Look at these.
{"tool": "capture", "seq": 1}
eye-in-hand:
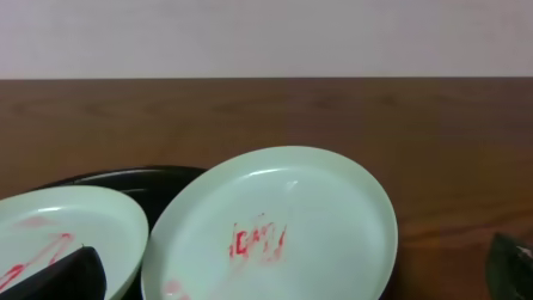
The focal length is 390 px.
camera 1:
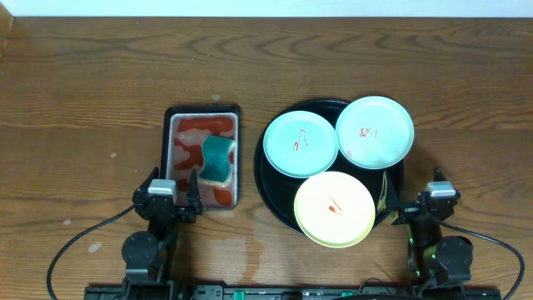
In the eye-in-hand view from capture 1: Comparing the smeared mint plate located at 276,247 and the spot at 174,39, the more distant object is the spot at 174,39.
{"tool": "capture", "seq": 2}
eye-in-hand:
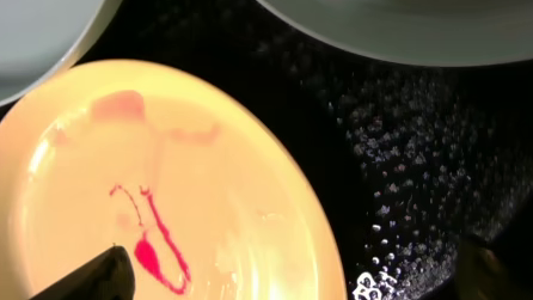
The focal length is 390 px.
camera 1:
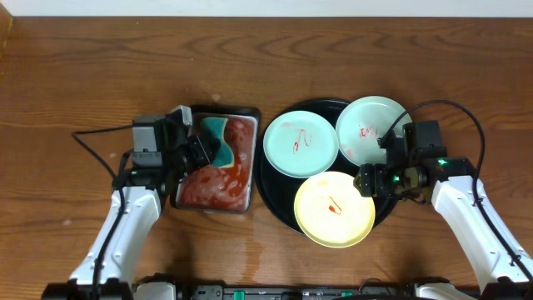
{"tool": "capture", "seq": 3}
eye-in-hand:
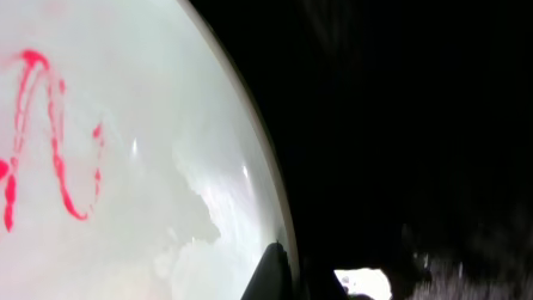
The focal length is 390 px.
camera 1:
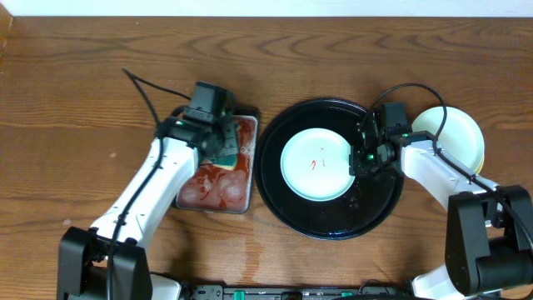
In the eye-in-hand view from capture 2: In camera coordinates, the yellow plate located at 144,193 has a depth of 175 millimeters.
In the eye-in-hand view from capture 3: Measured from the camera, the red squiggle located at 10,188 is 125 millimeters away.
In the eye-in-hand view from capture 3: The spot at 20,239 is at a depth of 131 millimeters.
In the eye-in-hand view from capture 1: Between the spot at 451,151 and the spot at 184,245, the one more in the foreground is the spot at 184,245.
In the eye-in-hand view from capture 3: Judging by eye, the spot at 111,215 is 114 millimeters from the camera.
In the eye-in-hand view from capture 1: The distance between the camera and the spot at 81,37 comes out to 610 millimeters.
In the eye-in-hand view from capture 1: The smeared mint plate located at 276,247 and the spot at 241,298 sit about 43 millimeters from each other.
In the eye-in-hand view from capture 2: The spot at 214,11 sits 151 millimeters from the camera.
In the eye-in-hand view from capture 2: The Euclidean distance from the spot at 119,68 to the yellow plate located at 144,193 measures 56 millimeters.
